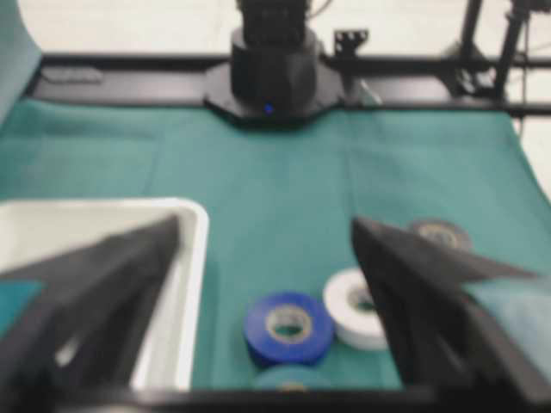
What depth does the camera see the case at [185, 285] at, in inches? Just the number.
19.2
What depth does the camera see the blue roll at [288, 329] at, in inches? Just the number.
19.1
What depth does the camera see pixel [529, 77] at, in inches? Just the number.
37.1
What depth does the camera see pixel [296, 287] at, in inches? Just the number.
20.7
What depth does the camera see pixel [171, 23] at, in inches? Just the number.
116.1
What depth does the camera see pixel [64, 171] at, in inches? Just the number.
26.7
